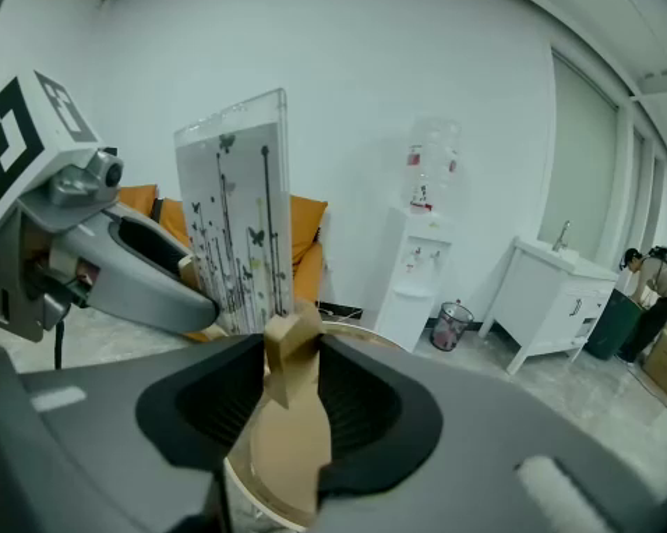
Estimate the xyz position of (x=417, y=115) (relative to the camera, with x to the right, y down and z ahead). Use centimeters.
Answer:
(52.8, -84.3, 102.5)

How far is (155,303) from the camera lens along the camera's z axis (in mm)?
95

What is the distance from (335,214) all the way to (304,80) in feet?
2.720

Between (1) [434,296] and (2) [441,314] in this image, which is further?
(2) [441,314]

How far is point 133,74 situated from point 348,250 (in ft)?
7.162

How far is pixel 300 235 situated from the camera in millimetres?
1123

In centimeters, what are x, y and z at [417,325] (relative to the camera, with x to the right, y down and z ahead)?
(48.4, 34.2, 120.9)

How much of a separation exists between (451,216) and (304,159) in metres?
0.880

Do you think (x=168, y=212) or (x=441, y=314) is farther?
(x=441, y=314)

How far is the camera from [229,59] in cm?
82.9

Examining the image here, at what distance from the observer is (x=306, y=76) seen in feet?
3.013

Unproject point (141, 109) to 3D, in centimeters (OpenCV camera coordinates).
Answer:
(-139.0, -114.0, 88.5)

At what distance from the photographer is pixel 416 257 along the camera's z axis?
1.056m

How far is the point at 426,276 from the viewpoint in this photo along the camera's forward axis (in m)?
1.102

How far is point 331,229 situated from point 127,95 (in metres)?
1.953

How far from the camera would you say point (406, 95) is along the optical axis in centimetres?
97.8

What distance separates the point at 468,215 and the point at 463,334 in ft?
3.013

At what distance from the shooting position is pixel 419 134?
924mm

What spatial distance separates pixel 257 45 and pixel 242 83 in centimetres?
27.6

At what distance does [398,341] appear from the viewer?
1248 millimetres

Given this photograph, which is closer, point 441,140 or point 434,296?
point 441,140
